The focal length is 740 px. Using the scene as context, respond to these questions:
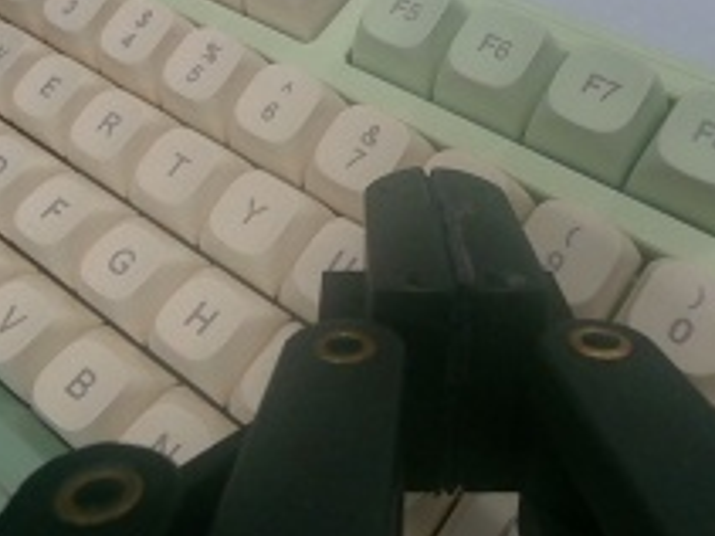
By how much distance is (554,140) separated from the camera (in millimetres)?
119

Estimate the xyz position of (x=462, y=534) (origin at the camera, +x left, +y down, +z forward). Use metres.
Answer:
(-0.014, 0.034, 0.097)

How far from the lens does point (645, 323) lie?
10.0 cm

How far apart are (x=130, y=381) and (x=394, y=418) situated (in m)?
0.066

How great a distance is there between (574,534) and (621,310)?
0.044 m

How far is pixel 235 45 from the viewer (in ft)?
0.448

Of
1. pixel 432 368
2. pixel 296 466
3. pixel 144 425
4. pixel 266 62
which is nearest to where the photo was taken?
pixel 296 466

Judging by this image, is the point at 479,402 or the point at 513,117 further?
the point at 513,117

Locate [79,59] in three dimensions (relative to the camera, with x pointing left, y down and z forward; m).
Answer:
(0.058, -0.043, 0.153)

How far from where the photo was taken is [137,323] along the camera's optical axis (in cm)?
12.1

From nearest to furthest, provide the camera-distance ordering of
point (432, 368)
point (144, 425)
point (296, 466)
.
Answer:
point (296, 466) < point (432, 368) < point (144, 425)

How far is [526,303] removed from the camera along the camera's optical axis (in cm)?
7.6

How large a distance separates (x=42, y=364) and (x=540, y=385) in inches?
3.30

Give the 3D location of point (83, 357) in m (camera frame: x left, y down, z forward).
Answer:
(0.044, 0.014, 0.119)

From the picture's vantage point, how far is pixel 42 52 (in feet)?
0.500

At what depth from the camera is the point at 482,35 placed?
0.124 meters

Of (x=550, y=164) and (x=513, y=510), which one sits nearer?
(x=513, y=510)

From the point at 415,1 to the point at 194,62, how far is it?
1.68 inches

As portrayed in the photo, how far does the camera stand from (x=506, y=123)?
124 mm

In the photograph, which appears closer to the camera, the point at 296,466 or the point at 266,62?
the point at 296,466

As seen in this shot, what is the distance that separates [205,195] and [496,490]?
7.3cm

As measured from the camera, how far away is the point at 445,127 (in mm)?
128

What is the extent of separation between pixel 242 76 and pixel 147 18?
27 millimetres
